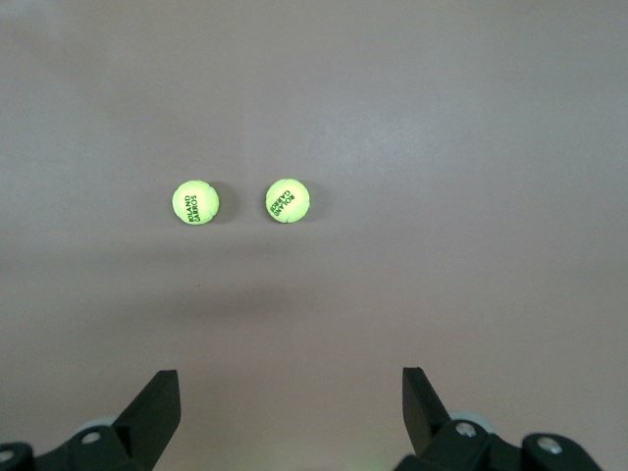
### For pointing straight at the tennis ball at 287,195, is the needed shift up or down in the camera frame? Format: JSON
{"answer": "up"}

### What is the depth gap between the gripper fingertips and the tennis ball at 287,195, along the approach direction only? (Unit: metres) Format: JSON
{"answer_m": 0.412}

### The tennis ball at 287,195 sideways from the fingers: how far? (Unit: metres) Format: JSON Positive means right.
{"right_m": -0.029}

